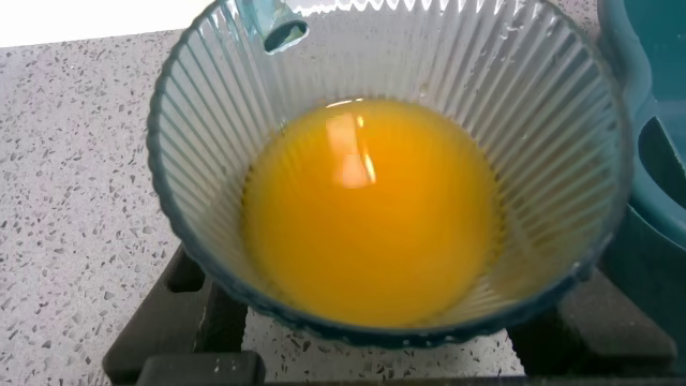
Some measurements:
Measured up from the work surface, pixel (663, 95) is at 1.6 cm.
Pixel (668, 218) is 8.0 cm above the work surface.
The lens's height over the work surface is 15.4 cm.
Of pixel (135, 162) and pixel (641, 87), pixel (641, 87) is higher.
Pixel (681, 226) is 8.0 cm above the work surface.
